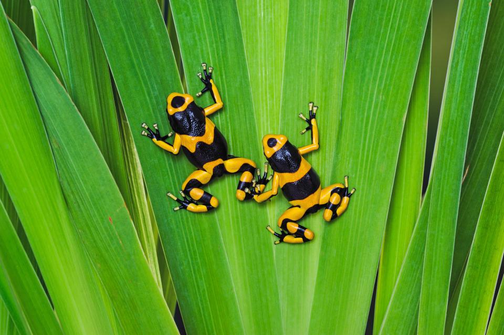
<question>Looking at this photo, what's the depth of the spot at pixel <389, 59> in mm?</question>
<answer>164</answer>
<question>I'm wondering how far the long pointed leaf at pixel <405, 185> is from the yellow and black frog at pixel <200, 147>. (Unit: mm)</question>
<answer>82</answer>
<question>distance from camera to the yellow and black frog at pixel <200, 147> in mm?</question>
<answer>178</answer>
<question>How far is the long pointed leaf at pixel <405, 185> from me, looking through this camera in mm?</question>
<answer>181</answer>
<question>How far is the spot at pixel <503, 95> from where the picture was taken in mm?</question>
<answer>166</answer>
